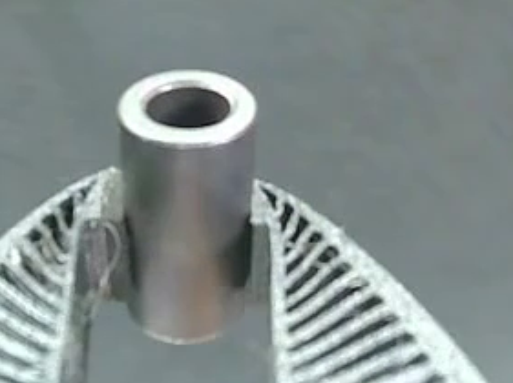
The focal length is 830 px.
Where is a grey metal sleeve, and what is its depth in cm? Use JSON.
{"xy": [183, 194], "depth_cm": 11.8}
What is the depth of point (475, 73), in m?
0.377
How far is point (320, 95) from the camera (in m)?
0.353
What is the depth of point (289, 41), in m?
0.362
